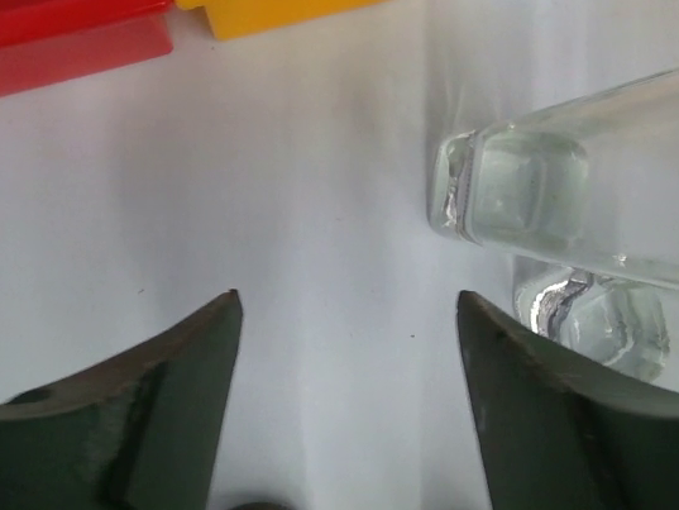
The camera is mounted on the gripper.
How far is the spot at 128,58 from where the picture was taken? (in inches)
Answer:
approximately 8.8 in
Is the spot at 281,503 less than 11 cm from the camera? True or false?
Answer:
false
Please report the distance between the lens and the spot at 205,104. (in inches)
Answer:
approximately 9.4 in
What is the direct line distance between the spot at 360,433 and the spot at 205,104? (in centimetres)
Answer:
approximately 18.8 cm
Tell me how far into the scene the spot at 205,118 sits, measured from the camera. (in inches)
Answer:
approximately 9.4 in
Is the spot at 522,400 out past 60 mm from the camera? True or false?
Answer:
true
